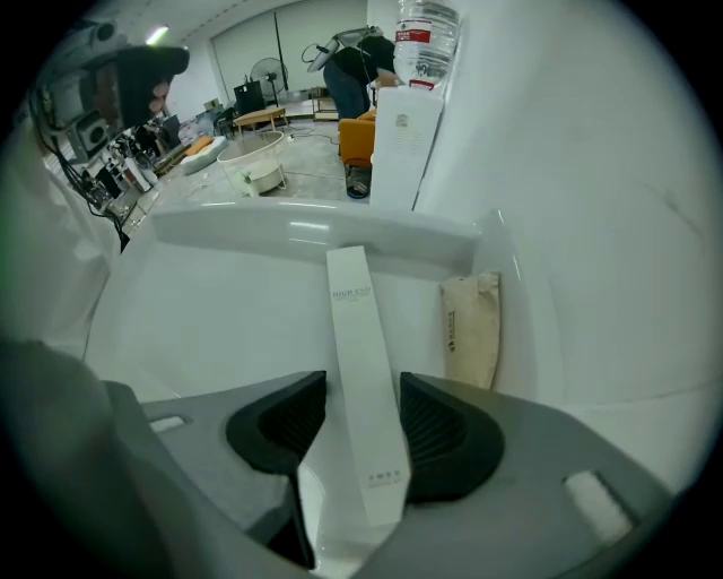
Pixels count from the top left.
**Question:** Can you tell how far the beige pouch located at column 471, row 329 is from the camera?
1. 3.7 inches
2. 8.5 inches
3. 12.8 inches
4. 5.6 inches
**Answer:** 1. 3.7 inches

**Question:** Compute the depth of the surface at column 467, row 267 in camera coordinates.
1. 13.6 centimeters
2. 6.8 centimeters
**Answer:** 1. 13.6 centimeters

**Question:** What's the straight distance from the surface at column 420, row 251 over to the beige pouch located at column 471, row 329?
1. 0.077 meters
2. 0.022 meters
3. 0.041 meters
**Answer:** 1. 0.077 meters

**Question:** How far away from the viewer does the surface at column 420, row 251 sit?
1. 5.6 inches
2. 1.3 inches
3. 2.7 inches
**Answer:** 1. 5.6 inches

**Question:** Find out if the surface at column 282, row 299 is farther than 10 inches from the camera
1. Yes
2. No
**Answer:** 2. No

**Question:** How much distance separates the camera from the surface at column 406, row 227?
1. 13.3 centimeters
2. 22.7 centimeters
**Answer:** 1. 13.3 centimeters

